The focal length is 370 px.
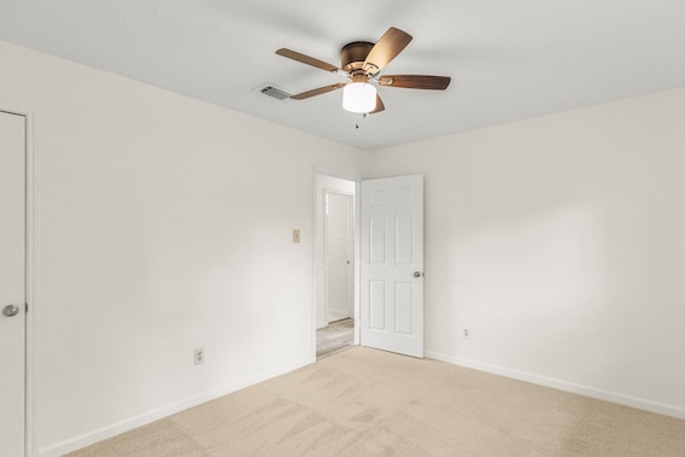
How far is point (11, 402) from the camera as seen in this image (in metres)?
2.10

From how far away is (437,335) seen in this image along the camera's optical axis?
4.13 meters

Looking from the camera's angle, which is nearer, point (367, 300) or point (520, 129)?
point (520, 129)

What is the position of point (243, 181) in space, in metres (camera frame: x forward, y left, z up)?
(3.38, 0.90, 0.42)

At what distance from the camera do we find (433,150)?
166 inches

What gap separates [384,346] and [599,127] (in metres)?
3.09

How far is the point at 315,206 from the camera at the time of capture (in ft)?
13.3

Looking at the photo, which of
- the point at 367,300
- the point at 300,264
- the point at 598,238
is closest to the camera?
the point at 598,238

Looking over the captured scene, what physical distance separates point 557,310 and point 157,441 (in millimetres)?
3378

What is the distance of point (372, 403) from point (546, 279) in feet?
6.38

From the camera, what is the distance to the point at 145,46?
86.8 inches

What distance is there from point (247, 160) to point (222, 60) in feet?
3.72

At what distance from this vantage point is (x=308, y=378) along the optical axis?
3528mm

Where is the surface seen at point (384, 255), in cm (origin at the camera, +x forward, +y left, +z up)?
(449, -50, -32)

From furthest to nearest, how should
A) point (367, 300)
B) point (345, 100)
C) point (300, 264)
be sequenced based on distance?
1. point (367, 300)
2. point (300, 264)
3. point (345, 100)

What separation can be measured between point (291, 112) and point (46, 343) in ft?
8.12

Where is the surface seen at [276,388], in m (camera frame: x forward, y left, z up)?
(3.26, 0.59, -1.43)

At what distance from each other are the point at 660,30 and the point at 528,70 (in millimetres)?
667

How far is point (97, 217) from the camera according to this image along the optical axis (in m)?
2.47

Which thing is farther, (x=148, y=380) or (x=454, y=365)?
(x=454, y=365)

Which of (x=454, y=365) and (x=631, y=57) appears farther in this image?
(x=454, y=365)

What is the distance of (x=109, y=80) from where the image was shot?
2.54 meters

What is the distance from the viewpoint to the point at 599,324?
315 centimetres
